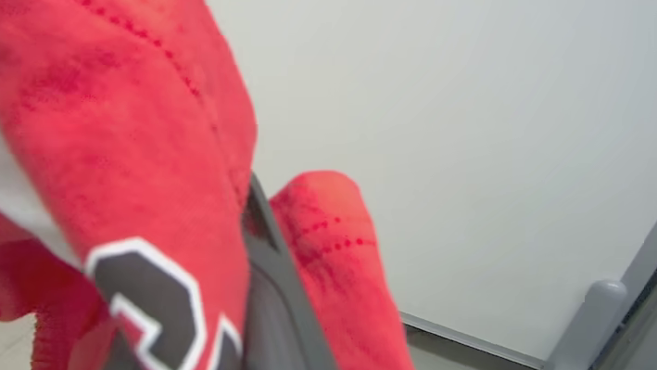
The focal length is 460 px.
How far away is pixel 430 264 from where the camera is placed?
0.710 metres

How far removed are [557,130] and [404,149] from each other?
172 mm

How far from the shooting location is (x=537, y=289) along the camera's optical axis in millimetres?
690

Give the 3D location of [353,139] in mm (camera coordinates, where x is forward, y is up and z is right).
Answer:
(644, 63, 32)

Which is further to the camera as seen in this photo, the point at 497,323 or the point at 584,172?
the point at 497,323

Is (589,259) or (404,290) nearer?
(589,259)

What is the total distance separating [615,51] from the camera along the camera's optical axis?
536 millimetres

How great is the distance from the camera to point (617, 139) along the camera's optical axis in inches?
22.73

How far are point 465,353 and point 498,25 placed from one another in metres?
0.539

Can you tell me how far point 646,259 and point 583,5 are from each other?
1.066 feet

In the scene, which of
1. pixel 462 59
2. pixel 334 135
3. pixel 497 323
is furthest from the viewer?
pixel 497 323

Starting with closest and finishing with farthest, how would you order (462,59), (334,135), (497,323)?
(462,59) < (334,135) < (497,323)

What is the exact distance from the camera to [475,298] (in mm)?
718

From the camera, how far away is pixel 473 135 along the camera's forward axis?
0.608 m

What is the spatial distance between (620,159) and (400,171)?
24.2cm

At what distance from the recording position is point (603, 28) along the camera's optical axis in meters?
0.527

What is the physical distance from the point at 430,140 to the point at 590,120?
0.562 feet

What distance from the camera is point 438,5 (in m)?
0.546

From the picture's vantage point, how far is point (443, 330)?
759 millimetres

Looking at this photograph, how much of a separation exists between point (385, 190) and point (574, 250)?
0.243 m

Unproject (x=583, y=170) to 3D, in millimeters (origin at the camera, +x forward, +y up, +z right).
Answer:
(601, 19, 294)

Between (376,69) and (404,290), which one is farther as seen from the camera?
(404,290)

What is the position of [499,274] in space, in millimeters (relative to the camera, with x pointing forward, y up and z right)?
(691, -123, 229)
